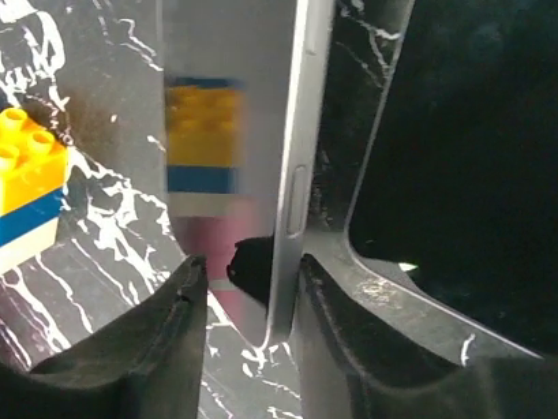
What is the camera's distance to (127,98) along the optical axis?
0.179m

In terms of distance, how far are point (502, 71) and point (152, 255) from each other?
0.474 feet

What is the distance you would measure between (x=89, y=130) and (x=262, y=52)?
100 millimetres

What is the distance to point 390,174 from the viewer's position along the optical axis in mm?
136

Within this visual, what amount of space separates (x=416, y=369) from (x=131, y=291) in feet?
0.565

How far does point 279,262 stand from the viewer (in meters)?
0.139

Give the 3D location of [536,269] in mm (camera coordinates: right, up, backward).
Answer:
(60, -14, -126)

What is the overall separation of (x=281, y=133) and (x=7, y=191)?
0.404 feet

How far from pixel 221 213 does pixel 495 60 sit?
0.079 metres

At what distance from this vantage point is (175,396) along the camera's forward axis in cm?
8.3

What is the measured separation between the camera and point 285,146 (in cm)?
12.3

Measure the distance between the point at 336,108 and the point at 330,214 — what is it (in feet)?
0.105

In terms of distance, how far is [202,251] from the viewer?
0.539ft

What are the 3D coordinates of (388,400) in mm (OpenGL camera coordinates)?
(9, -15, -44)

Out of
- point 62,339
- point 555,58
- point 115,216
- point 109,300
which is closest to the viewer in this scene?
point 555,58

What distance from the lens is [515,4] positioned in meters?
0.106

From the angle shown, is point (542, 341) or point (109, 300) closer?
point (542, 341)

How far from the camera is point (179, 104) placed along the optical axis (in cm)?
15.0

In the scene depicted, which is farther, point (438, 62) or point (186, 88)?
point (186, 88)

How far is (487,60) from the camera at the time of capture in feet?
0.370

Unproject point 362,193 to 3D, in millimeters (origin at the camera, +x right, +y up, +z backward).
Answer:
(22, 4, -143)

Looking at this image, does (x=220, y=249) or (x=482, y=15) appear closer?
(x=482, y=15)

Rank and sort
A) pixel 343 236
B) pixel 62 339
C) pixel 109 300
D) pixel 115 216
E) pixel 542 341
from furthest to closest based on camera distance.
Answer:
pixel 62 339, pixel 109 300, pixel 115 216, pixel 343 236, pixel 542 341
